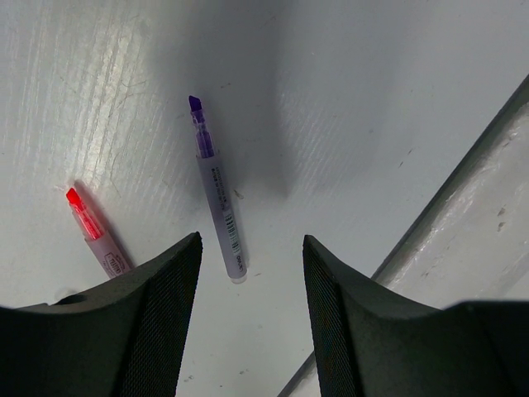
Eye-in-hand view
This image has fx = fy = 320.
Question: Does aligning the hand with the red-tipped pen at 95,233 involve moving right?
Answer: no

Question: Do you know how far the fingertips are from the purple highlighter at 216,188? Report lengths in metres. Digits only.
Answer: 0.029

